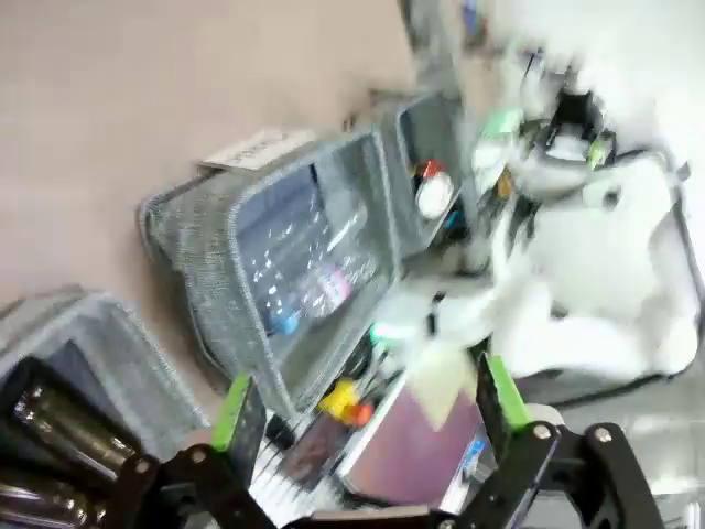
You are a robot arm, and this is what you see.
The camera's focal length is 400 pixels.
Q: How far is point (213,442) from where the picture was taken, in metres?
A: 0.101 metres, roughly.
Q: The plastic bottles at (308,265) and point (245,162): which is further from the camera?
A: I think the plastic bottles at (308,265).
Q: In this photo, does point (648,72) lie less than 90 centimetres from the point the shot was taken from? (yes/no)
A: no
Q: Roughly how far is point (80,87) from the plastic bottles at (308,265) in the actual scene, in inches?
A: About 12.1 inches.
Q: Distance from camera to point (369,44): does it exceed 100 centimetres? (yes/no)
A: no
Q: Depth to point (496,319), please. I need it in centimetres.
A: I'd say 80.6 centimetres.
